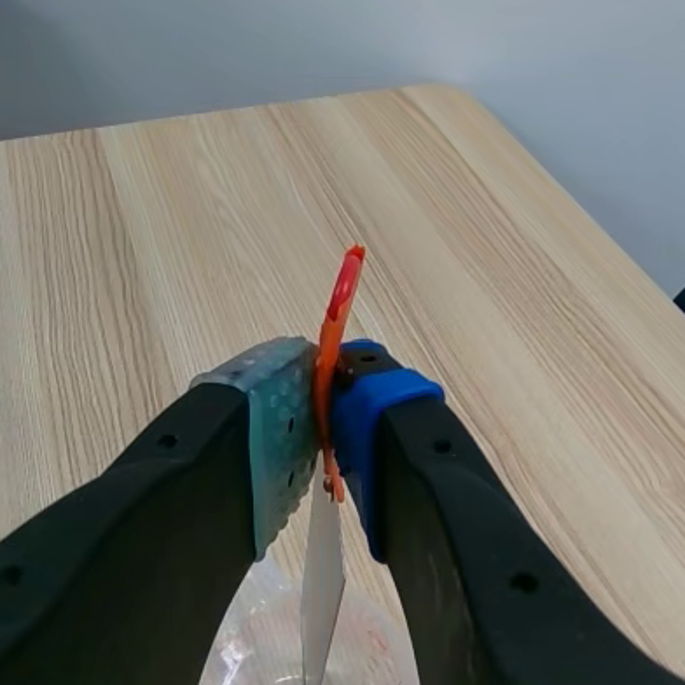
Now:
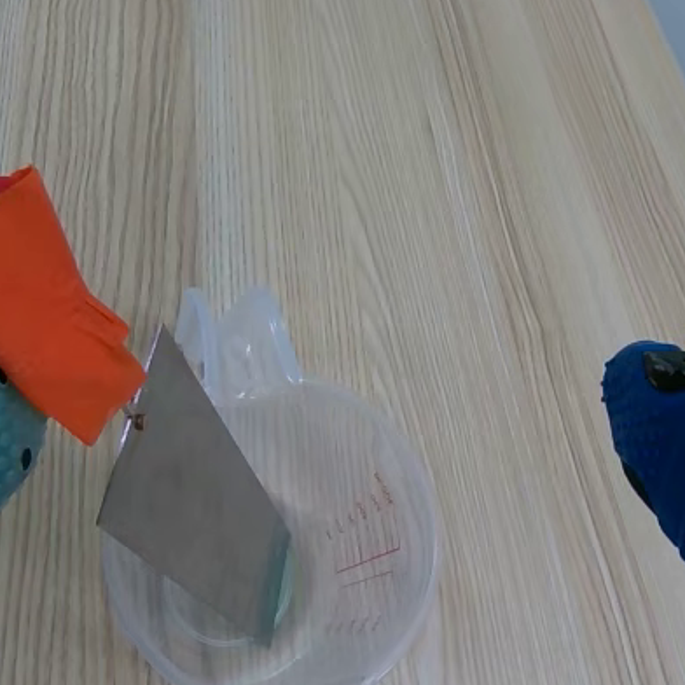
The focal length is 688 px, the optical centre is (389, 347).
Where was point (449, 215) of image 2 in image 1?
hidden
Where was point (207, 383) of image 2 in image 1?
hidden
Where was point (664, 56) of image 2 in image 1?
[536, 172]
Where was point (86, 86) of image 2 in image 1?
[93, 402]
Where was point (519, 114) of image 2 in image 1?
[427, 278]
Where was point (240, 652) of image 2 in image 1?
out of view
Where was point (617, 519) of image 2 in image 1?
[606, 586]
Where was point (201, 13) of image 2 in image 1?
[159, 307]
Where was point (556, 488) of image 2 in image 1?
hidden
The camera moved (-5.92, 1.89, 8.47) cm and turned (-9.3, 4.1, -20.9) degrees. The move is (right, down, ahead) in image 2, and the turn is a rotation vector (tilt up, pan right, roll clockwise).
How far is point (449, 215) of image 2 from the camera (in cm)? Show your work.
Same point in image 1: hidden, so can't triangulate
Depth by eye ~ 37.9 cm
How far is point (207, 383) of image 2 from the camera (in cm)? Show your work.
Same point in image 1: hidden, so can't triangulate
Depth by eye ~ 19.2 cm
